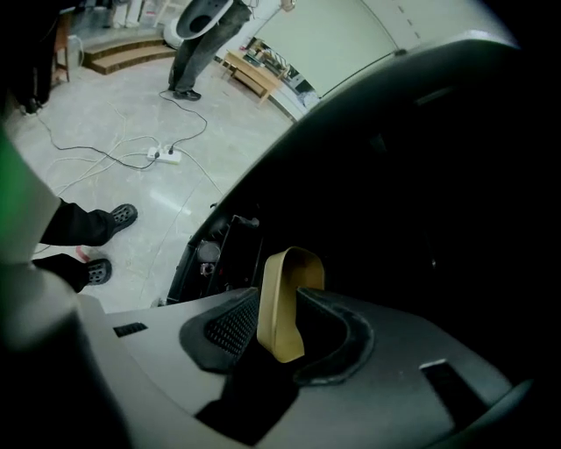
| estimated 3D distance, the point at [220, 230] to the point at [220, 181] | 74.9 cm |
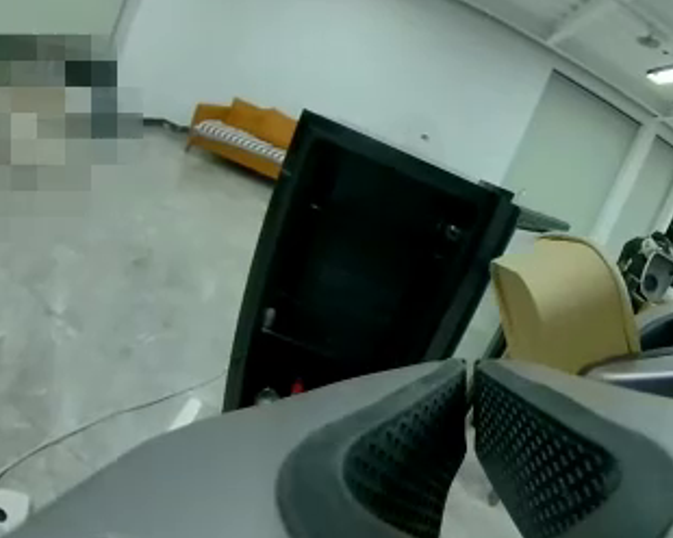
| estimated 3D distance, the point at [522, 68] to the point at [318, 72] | 246.3 cm |
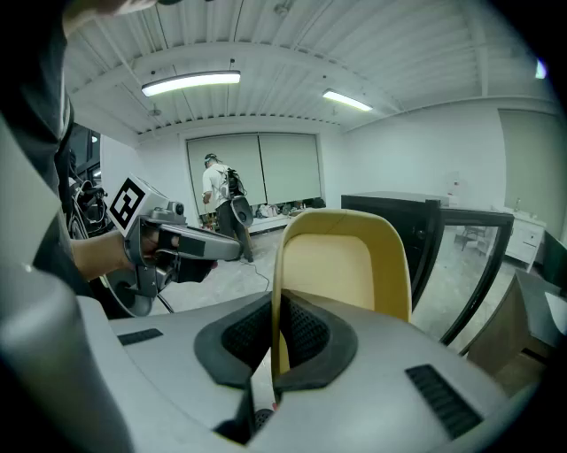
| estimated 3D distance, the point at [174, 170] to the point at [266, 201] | 237.0 cm |
